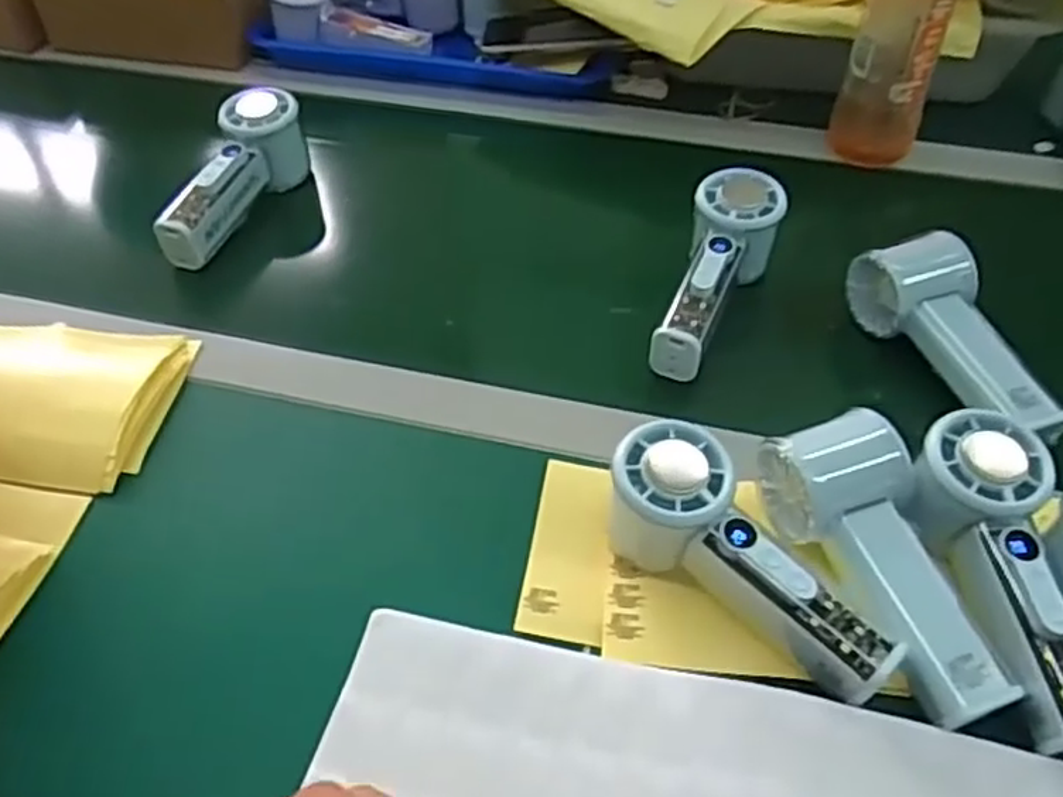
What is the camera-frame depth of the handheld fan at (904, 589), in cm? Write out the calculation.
Opposite edges: (811, 428), (954, 730)
Actual size across the line of sight ≈ 16.1 cm
Size in pixels = √((954 - 811)² + (730 - 428)²) = 334 px
Focal length ≈ 880 px
Depth = focal length × actual size / size in pixels = 880 × 16.1 / 334 = 42.4 cm
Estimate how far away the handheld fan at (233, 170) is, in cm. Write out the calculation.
Opposite edges: (154, 234), (299, 111)
Actual size across the line of sight ≈ 14.0 cm
Size in pixels = √((299 - 154)² + (234 - 111)²) = 190 px
Depth = focal length × actual size / size in pixels = 880 × 14.0 / 190 = 64.8 cm
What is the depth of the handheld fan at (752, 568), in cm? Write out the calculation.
Opposite edges: (620, 441), (860, 704)
Actual size across the line of sight ≈ 17.1 cm
Size in pixels = √((860 - 620)² + (704 - 441)²) = 356 px
Depth = focal length × actual size / size in pixels = 880 × 17.1 / 356 = 42.3 cm
